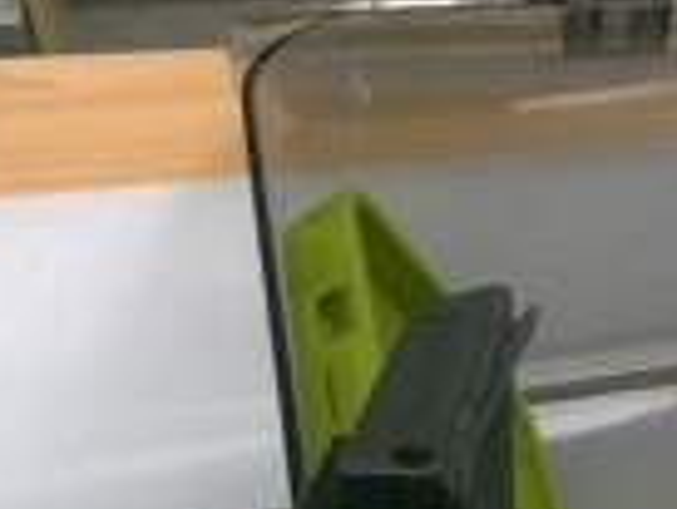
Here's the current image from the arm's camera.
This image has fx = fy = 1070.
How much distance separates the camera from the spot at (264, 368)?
About 253 mm.
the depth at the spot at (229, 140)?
About 343 mm.
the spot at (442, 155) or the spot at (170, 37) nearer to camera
The spot at (442, 155).
